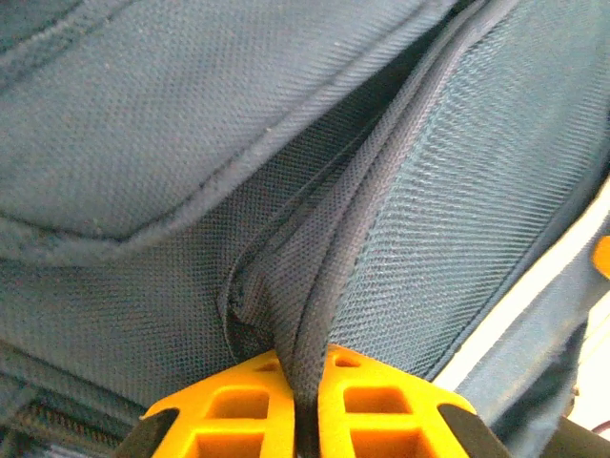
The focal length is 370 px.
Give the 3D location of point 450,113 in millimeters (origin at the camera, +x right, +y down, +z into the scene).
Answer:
(37, -28, 91)

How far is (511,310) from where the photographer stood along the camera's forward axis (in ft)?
0.487

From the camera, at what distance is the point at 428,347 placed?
124 mm

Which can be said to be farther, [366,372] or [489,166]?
[489,166]

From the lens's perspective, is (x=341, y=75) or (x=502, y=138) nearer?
(x=341, y=75)

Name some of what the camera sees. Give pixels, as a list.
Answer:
- bag [191, 143]

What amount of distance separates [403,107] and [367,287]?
0.142 ft

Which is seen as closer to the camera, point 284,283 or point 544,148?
point 284,283

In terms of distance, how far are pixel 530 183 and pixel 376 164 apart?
0.090 metres

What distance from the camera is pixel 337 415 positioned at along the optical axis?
61 mm

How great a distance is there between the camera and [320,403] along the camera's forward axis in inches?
2.60

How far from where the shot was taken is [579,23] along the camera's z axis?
0.403ft

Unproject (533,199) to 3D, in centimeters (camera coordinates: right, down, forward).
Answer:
(8.7, -1.0, 13.9)

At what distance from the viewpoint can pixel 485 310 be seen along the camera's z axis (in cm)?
13.9

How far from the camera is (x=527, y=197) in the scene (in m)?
0.136

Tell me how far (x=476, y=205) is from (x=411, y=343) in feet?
0.158

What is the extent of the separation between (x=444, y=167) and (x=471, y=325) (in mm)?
70

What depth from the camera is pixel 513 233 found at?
13.7cm
